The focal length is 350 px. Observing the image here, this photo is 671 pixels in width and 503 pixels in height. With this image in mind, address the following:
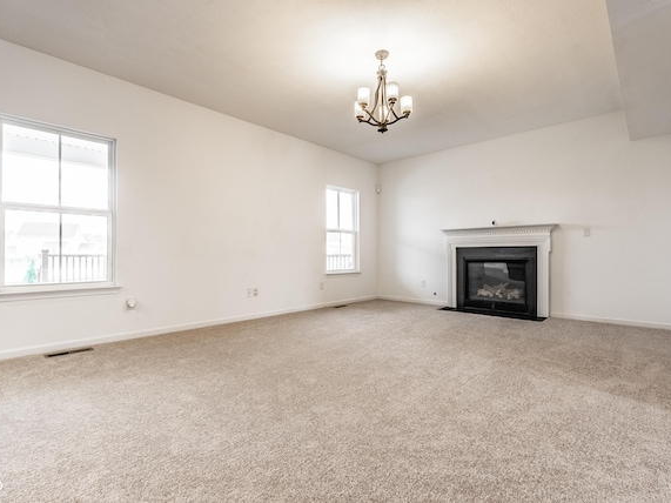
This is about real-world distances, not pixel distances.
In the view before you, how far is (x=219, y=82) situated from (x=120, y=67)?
0.93 metres

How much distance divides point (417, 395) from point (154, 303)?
316 cm

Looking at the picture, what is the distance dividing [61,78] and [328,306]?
439cm

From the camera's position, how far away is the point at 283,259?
209 inches

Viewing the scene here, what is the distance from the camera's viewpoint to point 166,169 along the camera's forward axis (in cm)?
409

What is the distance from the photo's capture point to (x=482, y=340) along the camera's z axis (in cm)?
359

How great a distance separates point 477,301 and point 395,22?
418 cm

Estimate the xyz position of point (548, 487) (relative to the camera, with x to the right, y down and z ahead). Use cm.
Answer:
(83, 92, 133)

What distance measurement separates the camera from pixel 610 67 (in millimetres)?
3275

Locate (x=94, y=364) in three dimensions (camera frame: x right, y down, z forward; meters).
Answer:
(-2.00, 0.94, 2.94)

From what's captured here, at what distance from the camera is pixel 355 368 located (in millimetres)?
2762

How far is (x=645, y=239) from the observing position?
163 inches

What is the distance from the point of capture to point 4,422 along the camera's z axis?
195 cm

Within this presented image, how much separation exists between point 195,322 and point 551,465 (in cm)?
390

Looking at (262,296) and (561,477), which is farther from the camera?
(262,296)

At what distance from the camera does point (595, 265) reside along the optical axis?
177 inches

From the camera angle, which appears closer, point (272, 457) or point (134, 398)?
point (272, 457)

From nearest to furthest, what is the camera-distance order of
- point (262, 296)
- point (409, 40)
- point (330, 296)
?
1. point (409, 40)
2. point (262, 296)
3. point (330, 296)

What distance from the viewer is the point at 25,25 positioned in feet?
9.56

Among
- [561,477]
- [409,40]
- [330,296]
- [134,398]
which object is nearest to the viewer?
[561,477]

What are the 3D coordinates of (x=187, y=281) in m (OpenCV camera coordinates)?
(-1.80, 0.36, 4.27)

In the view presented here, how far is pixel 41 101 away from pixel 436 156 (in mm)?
5326

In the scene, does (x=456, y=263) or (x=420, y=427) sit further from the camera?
(x=456, y=263)
